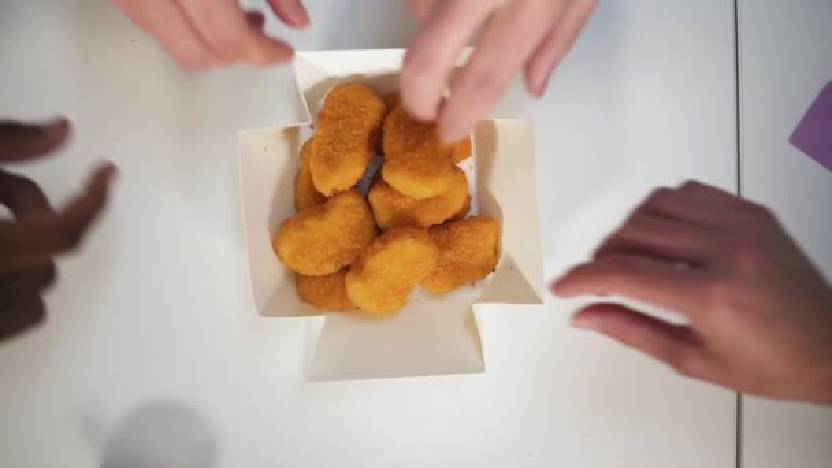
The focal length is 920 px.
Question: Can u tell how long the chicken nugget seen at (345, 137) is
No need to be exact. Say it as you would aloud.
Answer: two inches

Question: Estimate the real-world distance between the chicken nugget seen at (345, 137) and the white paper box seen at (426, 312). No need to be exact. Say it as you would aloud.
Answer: three inches

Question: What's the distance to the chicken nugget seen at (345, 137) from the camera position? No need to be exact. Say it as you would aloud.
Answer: sixteen inches

